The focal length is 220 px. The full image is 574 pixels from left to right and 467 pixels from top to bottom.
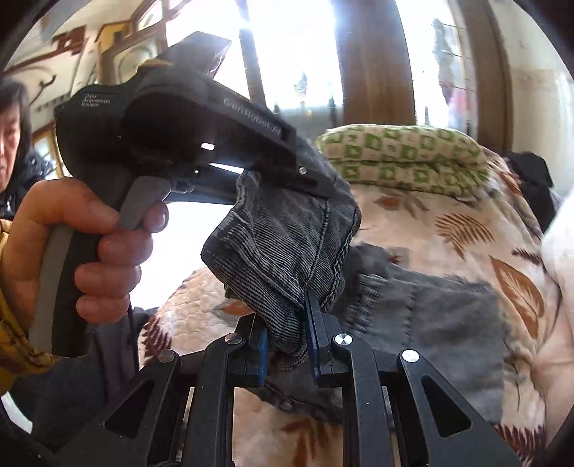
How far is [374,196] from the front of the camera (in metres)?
0.473

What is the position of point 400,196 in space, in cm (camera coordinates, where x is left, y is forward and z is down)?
(-27.6, 47.1, -10.1)

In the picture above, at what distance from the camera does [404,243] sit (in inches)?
13.50

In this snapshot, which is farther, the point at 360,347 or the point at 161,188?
the point at 161,188

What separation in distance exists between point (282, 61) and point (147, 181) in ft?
4.612

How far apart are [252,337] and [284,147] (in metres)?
0.086

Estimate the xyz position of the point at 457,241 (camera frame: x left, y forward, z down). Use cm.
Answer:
(-31.8, 31.4, 0.6)

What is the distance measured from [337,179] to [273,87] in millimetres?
1357

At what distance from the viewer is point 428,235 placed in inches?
13.59

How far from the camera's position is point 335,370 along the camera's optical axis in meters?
0.065

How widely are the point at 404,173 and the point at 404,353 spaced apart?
1.732 ft

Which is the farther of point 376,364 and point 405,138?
point 405,138

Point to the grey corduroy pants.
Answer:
(287, 233)

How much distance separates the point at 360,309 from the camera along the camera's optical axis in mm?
233

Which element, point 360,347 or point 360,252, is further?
point 360,252

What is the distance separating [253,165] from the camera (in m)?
0.110

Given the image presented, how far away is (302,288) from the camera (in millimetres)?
117

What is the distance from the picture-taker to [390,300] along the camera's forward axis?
227 millimetres
